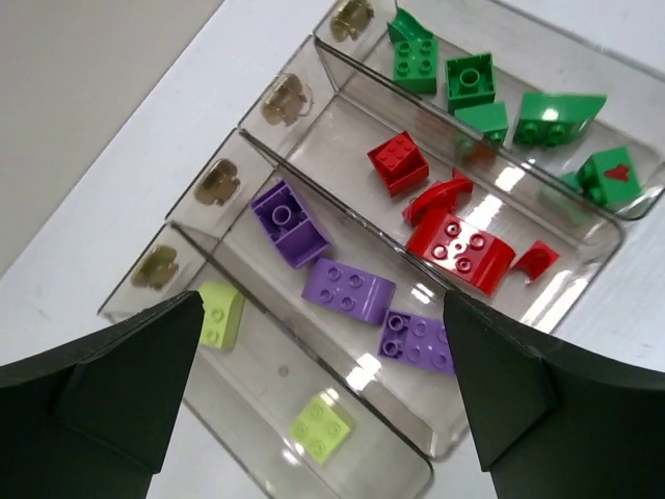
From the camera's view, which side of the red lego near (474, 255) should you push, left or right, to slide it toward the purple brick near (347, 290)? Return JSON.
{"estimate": "right"}
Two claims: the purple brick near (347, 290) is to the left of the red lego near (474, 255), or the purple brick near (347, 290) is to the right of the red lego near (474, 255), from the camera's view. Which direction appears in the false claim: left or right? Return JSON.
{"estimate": "right"}
